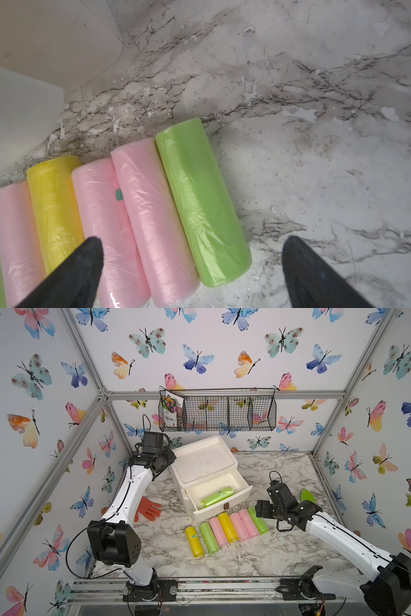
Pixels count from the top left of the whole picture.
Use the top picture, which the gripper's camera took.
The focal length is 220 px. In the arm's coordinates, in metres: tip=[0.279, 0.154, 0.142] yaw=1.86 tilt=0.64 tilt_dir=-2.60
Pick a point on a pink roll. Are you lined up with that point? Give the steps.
Pink roll: pixel (151, 219)
Where the gripper would land if lowered straight down: (207, 207)
Gap right in the picture ~ -0.047 m
Gap up in the picture ~ -0.010 m
Picture right, in the arm's axes = (cos(yaw), sin(yaw)) = (cos(1.86), sin(1.86)) = (-0.285, 0.958)
Picture up, in the arm's axes = (-sin(yaw), cos(yaw)) = (-0.958, -0.285)
Move = gap right * picture right + gap up * picture up = -0.047 * (-0.285, 0.958) + (-0.010) * (-0.958, -0.285) = (0.023, -0.042) m
Target = tip + move = (0.279, 0.154) + (0.023, -0.042) = (0.302, 0.112) m
Length of the move = sqrt(0.023**2 + (-0.042)**2) = 0.048 m
Lined up (within 0.02 m)? 0.048 >= 0.02, so no
